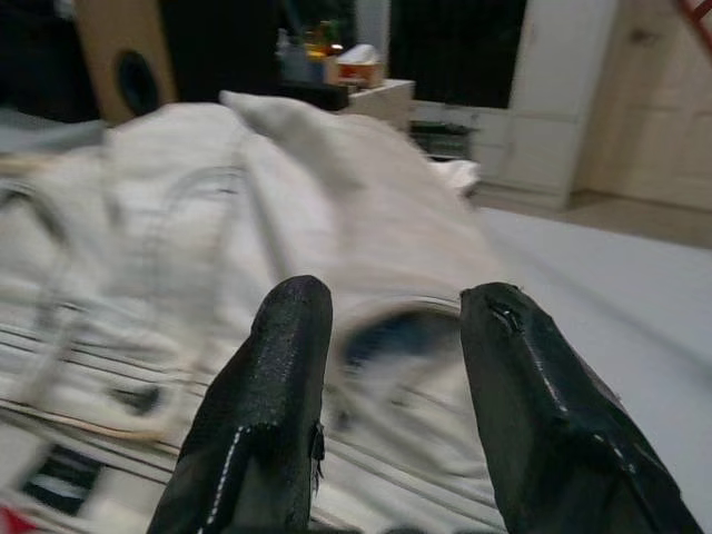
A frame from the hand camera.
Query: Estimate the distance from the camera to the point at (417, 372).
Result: roughly 199 mm
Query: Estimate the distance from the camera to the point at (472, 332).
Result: roughly 93 mm
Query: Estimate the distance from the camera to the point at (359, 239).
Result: roughly 230 mm
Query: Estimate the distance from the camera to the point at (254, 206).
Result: roughly 273 mm
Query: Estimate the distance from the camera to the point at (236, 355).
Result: roughly 73 mm
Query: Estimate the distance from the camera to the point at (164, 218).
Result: roughly 265 mm
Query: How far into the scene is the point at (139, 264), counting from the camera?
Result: roughly 251 mm
